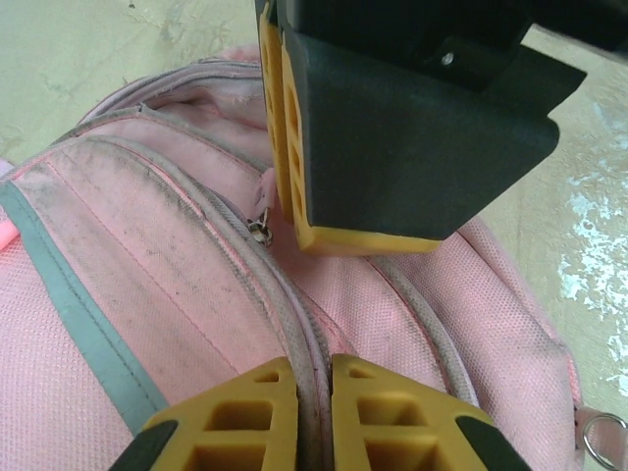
Operator: how far away is pixel (x=132, y=280) from the tabletop located at (x=594, y=196)
Answer in centimeters. Answer in JSON.
Robot: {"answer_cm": 20}
Operator: is pixel (x=170, y=40) further away than 20 centimeters from cam
Answer in JSON.
Robot: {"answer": true}
Operator: Is the pink backpack located at (x=146, y=294) set back farther from the camera than the tabletop located at (x=594, y=196)? Answer in JSON.
Robot: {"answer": false}
Operator: Depth ordering question: pixel (x=104, y=311) in front of pixel (x=83, y=43) relative to the camera? Answer in JSON.
Robot: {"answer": true}
Operator: Depth estimate for pixel (x=167, y=90), please. Answer in centimeters. Answer in JSON.
Robot: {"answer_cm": 17}
Operator: How far into the scene is pixel (x=132, y=280), counting from the camera in centimeters? Answer in JSON.
Robot: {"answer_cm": 13}
Operator: Camera distance of pixel (x=75, y=279) in centimeters? Answer in JSON.
Robot: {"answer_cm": 13}
Operator: Looking at this photo, what's the depth of pixel (x=88, y=18) in centimeters? Answer in JSON.
Robot: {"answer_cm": 36}
